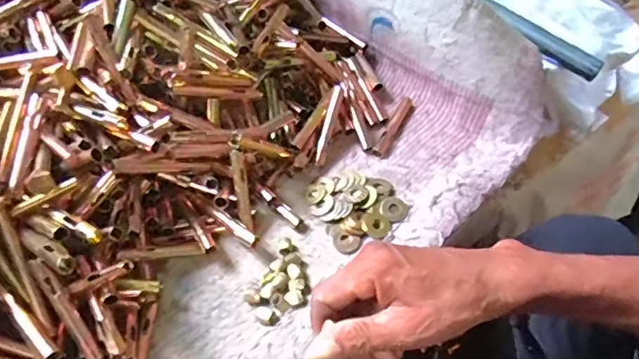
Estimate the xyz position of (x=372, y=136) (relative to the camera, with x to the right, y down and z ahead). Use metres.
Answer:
(0.056, -0.045, 0.557)

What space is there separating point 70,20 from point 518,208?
495 millimetres

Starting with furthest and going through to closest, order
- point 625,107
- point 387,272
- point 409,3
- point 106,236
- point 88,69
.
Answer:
1. point 625,107
2. point 409,3
3. point 88,69
4. point 106,236
5. point 387,272

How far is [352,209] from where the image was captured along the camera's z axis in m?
0.49

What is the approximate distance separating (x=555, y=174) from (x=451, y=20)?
0.23m

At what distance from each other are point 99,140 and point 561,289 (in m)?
0.37

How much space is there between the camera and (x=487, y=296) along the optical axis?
1.065 feet

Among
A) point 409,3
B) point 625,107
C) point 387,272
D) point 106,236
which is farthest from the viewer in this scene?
point 625,107

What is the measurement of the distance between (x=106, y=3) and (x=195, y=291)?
27.8cm

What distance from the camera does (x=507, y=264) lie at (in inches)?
13.19

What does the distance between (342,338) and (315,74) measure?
0.34 metres

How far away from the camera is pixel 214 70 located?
1.670 feet

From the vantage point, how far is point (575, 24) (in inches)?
24.69

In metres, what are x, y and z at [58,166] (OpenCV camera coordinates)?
(-0.203, -0.010, 0.419)

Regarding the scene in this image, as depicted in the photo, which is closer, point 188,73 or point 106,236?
point 106,236

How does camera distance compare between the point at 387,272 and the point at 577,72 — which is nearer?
the point at 387,272

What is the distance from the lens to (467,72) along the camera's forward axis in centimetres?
53.2

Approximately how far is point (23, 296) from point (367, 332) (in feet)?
0.81

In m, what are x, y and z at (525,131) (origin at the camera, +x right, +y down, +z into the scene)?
(0.207, -0.048, 0.527)

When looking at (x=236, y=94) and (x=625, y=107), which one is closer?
(x=236, y=94)

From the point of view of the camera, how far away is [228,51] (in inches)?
20.07

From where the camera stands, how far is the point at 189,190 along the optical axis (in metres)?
0.49

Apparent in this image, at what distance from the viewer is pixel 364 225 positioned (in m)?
0.47
